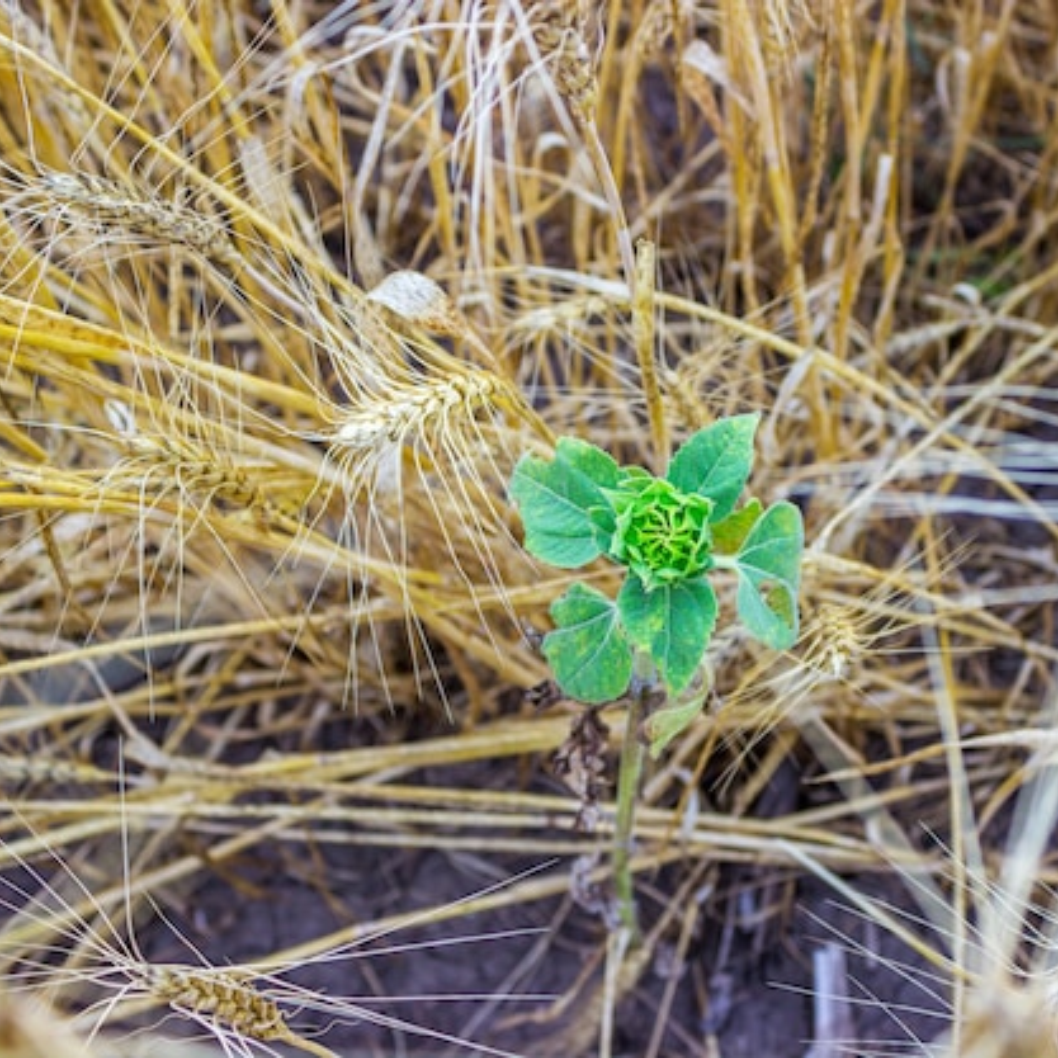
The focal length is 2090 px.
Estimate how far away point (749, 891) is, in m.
1.017
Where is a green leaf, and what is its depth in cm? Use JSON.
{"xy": [772, 577], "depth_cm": 71.9}
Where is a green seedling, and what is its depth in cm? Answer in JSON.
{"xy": [658, 584], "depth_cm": 72.2}
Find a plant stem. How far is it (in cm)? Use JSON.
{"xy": [633, 792], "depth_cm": 80.9}
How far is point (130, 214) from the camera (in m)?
0.766
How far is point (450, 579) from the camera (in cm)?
91.3
